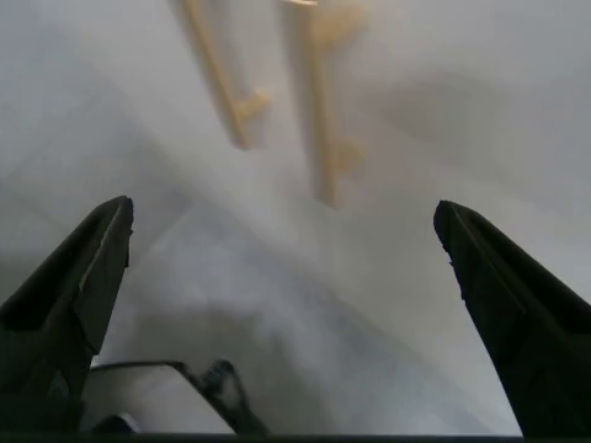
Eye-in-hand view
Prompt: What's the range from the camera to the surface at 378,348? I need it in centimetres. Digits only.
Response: 74.4

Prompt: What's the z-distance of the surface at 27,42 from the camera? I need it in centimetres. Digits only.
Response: 46.6

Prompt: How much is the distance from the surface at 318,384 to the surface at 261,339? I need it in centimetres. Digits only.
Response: 13.8

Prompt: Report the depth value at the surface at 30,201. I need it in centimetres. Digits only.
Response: 58.6

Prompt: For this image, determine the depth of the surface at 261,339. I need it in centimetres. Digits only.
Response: 80.0

